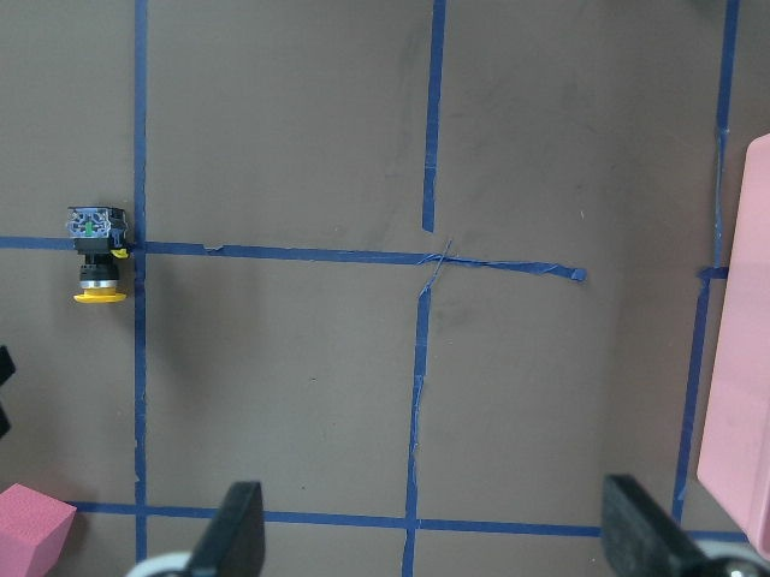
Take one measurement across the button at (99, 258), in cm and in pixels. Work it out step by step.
True span ≈ 7.7 cm
Edge pixels: (96, 207), (103, 303)
Span in the image = √((103 − 96)² + (303 − 207)²) = 96 px
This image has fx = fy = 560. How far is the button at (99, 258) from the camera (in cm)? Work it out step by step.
Depth = focal length × true span ÷ span in the image = 560 × 7.7 ÷ 96 = 44.9 cm
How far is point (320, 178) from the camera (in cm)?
46.2
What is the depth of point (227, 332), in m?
0.479
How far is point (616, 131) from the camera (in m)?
0.453
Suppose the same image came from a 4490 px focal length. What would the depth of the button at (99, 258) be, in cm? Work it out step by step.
Depth = focal length × true span ÷ span in the image = 4490 × 7.7 ÷ 96 = 360.1 cm
